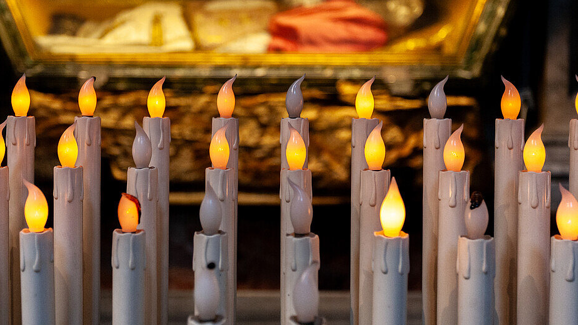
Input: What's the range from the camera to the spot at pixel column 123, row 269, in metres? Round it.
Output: 0.70 m
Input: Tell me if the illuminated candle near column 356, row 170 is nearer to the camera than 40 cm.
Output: No
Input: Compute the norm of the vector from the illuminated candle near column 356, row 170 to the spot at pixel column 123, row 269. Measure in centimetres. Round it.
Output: 22 cm
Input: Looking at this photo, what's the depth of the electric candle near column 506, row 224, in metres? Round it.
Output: 0.80 m
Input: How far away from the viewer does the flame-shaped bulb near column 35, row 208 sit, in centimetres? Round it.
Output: 71 cm
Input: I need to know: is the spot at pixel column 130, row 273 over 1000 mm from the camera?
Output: No
